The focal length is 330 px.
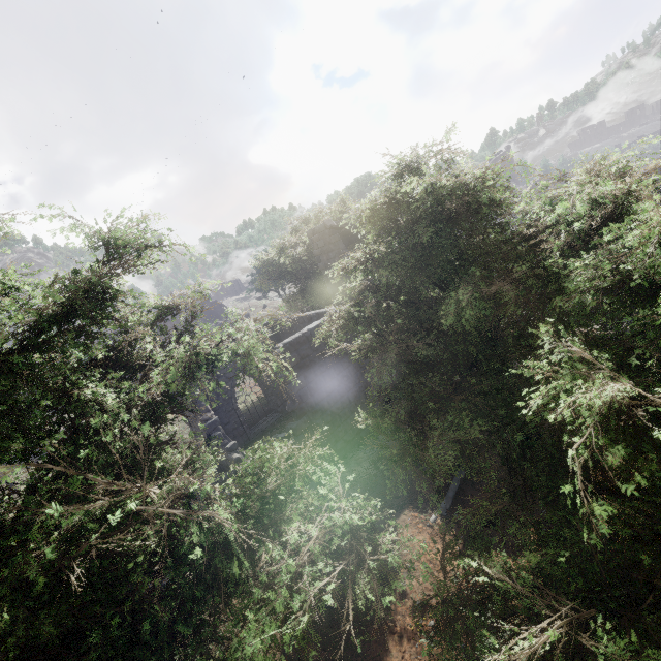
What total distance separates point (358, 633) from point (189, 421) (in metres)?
9.78

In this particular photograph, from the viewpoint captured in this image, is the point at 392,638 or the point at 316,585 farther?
the point at 392,638

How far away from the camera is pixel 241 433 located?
15.3 m

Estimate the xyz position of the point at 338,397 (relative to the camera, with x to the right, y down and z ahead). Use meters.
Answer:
(0.28, 2.44, 12.12)

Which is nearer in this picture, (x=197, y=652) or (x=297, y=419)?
(x=197, y=652)

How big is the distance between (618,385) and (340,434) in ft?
35.0

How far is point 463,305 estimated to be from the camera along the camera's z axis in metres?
4.40

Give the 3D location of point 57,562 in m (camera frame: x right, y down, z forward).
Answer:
(-1.89, 1.61, 2.29)

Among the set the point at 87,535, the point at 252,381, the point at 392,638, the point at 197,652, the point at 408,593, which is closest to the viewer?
the point at 87,535

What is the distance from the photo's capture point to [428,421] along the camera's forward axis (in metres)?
5.50

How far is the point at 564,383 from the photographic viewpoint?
2389mm

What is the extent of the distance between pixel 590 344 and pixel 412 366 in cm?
346

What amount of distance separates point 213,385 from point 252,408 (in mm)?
15105

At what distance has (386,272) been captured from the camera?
6457 millimetres

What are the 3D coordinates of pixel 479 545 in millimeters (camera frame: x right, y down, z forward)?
(2041, 2945, 4520)

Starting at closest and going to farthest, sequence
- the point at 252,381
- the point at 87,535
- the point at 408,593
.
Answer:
the point at 87,535 → the point at 408,593 → the point at 252,381

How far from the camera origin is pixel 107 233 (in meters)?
3.92

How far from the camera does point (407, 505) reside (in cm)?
913

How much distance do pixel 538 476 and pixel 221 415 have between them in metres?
13.2

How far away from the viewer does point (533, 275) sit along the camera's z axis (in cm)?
436

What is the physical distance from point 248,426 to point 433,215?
14624mm

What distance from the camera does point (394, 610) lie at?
702 cm

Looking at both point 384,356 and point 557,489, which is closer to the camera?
point 557,489
